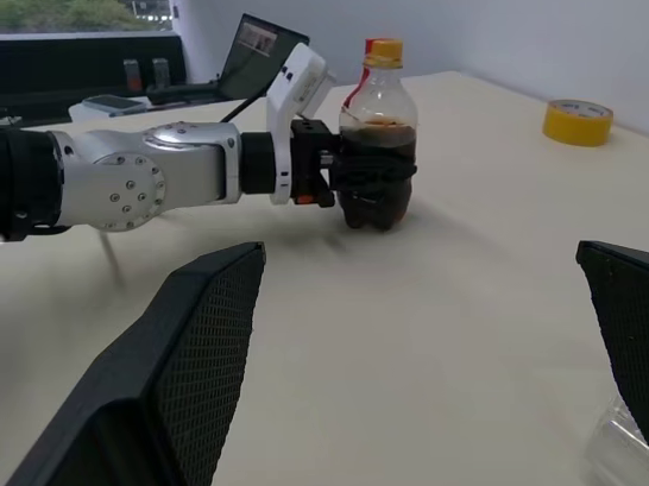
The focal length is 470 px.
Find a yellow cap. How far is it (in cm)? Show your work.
Pixel: (386, 51)
Opposite edges: (367, 54), (402, 54)
Apparent span = 402 - 367 = 35 px
Actual span ≈ 2.6 cm
Depth = focal length · actual span / apparent span = 470 · 2.6 / 35 = 34.9 cm
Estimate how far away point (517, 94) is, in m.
0.829
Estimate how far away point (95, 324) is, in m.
0.299
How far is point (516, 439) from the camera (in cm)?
24.5
